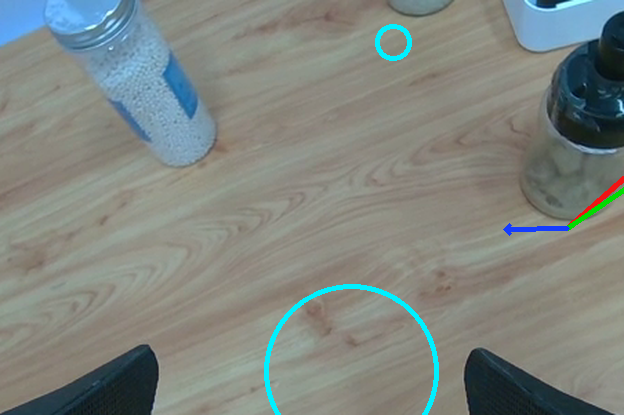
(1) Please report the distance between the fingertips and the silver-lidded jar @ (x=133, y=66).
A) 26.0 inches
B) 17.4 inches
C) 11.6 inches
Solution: C
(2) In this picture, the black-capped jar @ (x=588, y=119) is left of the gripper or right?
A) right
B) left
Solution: A
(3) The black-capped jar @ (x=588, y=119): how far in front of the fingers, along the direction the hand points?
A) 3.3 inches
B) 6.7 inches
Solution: B
